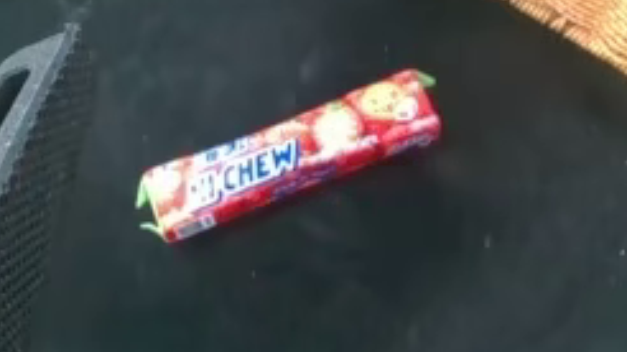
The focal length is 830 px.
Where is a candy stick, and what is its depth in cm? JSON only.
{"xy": [284, 154], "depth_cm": 34.8}
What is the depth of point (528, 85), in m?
0.38
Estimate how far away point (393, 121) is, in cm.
35.6
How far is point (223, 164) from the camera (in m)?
0.35
